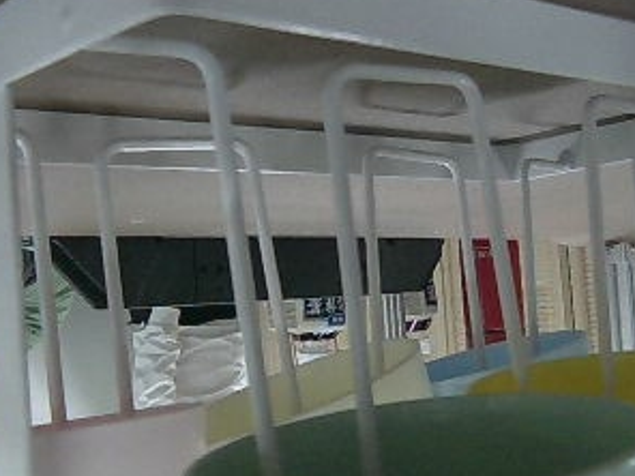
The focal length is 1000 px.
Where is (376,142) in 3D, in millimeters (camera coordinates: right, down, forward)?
(20, -32, 331)

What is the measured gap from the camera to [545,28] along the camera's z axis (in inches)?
7.50

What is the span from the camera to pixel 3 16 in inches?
6.95

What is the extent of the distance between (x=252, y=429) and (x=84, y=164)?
0.284 ft

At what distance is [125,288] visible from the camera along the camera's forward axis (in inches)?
26.25

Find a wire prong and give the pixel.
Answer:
(350, 292)

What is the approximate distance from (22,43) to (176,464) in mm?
93

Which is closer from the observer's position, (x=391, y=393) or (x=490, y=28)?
(x=490, y=28)

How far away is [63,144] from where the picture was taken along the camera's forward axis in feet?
0.866

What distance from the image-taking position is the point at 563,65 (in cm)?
19.4

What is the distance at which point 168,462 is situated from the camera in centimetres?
21.1

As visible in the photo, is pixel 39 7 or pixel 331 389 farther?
pixel 331 389

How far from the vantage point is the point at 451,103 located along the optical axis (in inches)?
11.42

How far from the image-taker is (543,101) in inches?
11.61

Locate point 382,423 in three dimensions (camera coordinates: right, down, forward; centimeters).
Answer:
(1.3, 3.5, 19.0)

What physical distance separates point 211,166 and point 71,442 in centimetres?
12.4

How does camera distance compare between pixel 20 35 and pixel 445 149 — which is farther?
pixel 445 149

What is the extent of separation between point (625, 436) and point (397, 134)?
186mm
